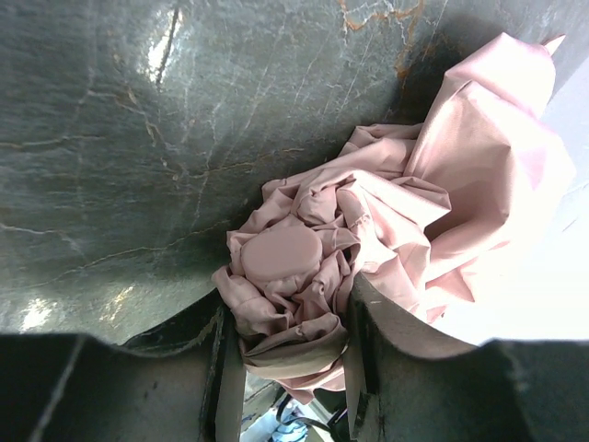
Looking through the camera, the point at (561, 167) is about 0.146 m away.
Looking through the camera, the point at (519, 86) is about 0.149 m away.
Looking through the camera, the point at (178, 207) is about 0.096 m away.
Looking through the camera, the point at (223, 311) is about 0.094 m away.
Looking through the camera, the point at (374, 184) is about 0.122 m away.
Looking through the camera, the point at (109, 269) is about 0.092 m away.
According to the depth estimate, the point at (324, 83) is 0.107 m from the camera.
